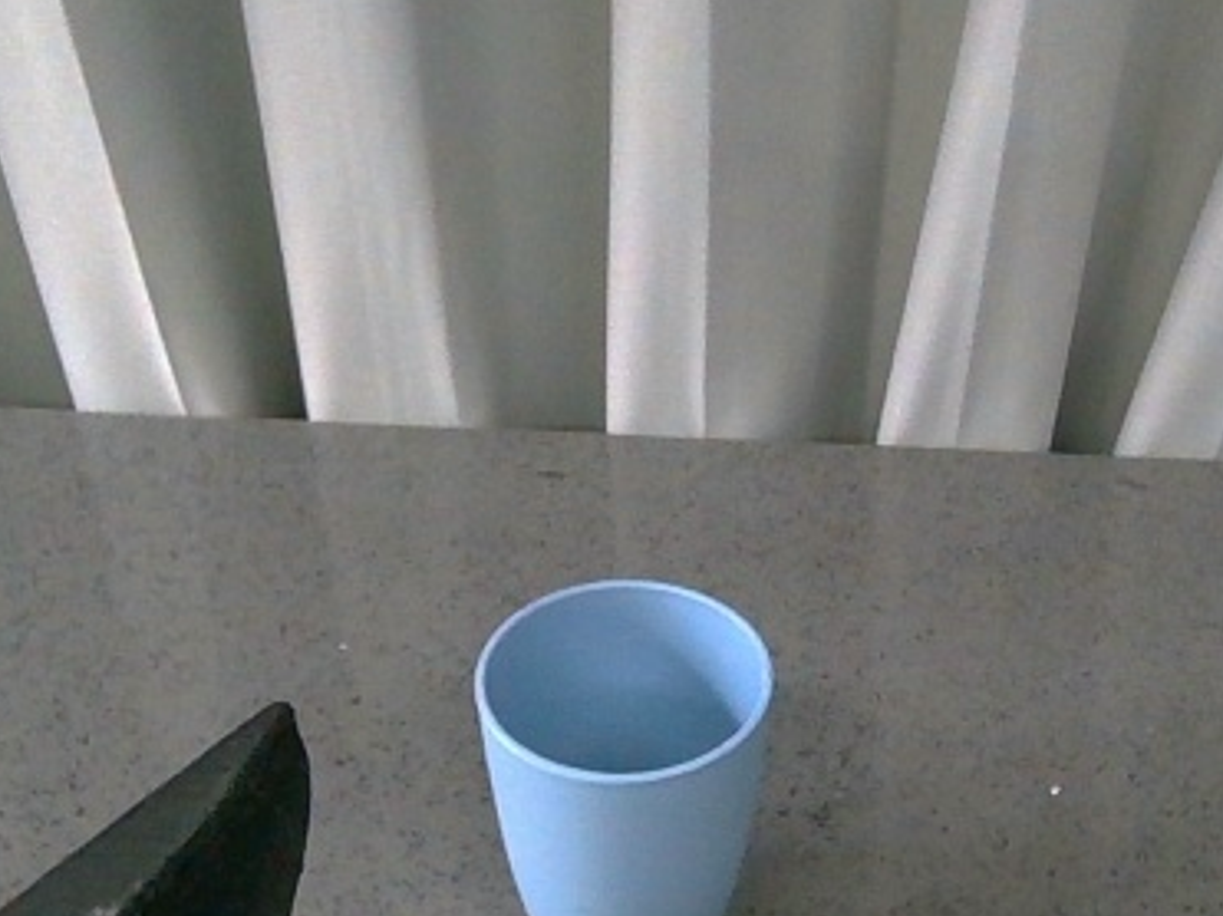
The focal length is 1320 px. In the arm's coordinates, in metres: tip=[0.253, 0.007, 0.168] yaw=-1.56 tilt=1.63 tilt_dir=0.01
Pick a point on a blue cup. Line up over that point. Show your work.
Blue cup: pixel (627, 785)
Where the gripper would land: below the picture
Error right in the picture ~ -0.026 m
Error up in the picture ~ 0.163 m
Picture right, in the arm's axes = (cos(yaw), sin(yaw)) = (cos(-1.56), sin(-1.56)) = (0.011, -1.000)
Picture up, in the arm's axes = (-sin(yaw), cos(yaw)) = (1.000, 0.011)
Move = error right * picture right + error up * picture up = -0.026 * (0.011, -1.000) + 0.163 * (1.000, 0.011) = (0.163, 0.028) m
Goal = tip + move = (0.253, 0.007) + (0.163, 0.028) = (0.416, 0.035) m
Distance to move = sqrt(0.163**2 + 0.028**2) = 0.165 m
Lined up already (within 0.02 m)? 0.165 >= 0.02, so no
